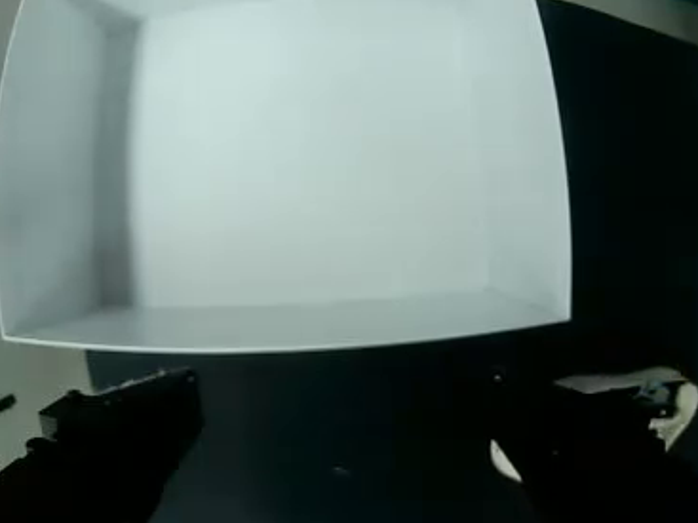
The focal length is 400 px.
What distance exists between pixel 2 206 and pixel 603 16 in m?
0.619

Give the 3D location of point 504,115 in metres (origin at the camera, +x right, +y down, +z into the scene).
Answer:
(0.118, -0.109, 0.273)

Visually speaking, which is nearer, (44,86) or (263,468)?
(44,86)

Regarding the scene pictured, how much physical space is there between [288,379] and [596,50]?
0.470 meters

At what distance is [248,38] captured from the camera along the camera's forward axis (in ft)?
1.071

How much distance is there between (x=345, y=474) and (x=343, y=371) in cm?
11.3

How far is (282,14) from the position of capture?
0.325 metres

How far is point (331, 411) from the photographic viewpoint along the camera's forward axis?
1.166ft

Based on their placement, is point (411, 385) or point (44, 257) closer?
point (44, 257)

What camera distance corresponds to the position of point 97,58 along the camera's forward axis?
12.28 inches

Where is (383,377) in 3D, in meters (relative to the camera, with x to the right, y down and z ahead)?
(0.031, 0.105, 0.354)

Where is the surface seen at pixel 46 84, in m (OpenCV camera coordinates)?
(-0.255, -0.145, 0.243)

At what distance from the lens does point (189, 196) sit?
0.337 metres

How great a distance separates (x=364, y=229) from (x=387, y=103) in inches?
4.47

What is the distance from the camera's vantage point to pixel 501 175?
300 mm

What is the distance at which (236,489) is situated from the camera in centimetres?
36.1

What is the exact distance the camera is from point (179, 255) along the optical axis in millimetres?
341

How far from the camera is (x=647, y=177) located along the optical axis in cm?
34.8

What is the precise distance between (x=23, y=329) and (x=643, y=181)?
599 mm

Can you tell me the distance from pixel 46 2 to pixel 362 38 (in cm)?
29.4

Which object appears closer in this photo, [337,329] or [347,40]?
[337,329]
